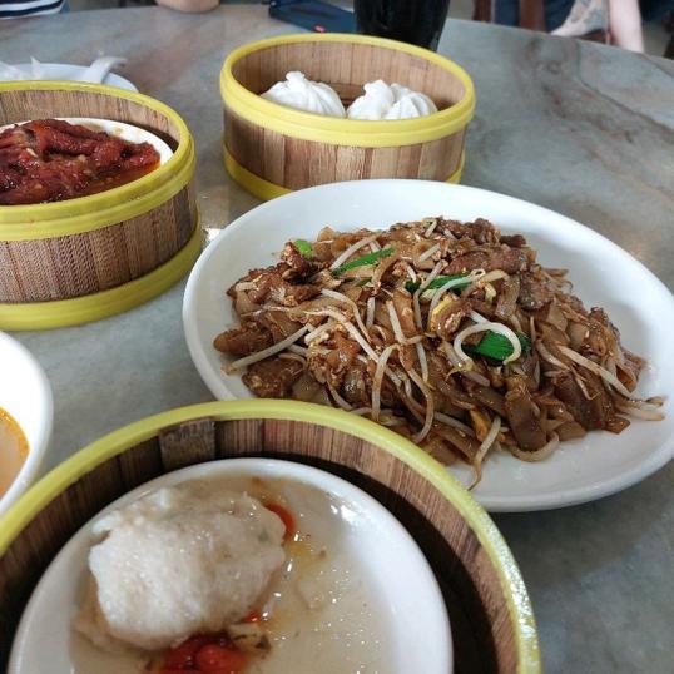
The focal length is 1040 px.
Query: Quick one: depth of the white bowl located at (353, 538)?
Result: 36.7cm
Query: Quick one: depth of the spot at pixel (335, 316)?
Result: 49.2cm
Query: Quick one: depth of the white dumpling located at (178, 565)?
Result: 33.6cm
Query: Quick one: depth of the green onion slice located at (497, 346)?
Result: 48.0cm
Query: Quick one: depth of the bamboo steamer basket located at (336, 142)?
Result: 59.3cm
